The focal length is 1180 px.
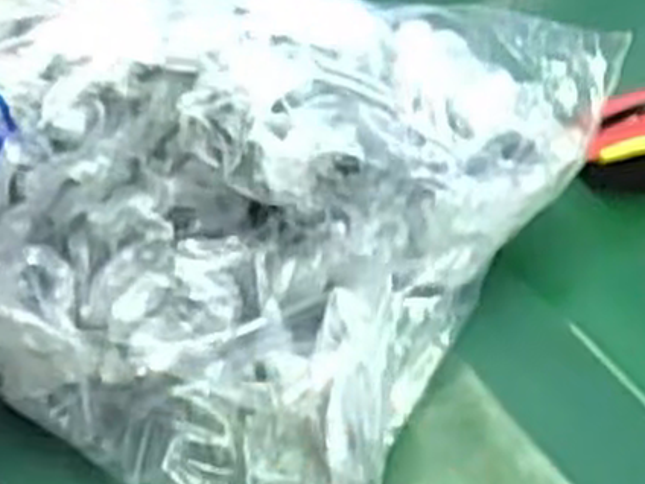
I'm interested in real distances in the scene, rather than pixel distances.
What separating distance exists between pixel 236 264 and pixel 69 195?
0.237ft

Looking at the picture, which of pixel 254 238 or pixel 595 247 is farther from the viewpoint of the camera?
pixel 595 247

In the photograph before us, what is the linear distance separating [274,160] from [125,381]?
106mm

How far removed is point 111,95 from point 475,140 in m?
0.158

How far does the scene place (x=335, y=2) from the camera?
1.788 feet

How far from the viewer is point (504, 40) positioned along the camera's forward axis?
0.532 m

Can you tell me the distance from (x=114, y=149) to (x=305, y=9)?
0.108 meters

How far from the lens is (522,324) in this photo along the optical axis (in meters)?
0.522

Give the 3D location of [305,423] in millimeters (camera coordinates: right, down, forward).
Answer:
(-6, 70, 461)

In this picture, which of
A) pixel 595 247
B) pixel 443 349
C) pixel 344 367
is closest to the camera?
pixel 344 367

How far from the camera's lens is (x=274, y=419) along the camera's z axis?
1.541 ft

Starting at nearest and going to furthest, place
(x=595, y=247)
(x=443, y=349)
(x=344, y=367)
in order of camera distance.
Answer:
(x=344, y=367) < (x=443, y=349) < (x=595, y=247)

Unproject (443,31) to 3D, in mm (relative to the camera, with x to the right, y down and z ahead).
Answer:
(56, -98, 545)

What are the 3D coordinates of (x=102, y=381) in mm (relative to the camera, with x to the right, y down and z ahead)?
(-86, 55, 480)

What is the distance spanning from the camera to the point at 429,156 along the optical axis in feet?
1.662

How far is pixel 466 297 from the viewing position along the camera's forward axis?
0.508 meters

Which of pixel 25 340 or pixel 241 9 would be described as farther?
pixel 241 9

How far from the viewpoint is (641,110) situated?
57.8cm

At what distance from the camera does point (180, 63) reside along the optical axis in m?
0.520

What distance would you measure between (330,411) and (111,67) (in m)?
0.177

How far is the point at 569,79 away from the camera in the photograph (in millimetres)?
539

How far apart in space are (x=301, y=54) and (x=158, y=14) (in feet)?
0.240

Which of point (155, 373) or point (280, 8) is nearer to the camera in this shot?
point (155, 373)
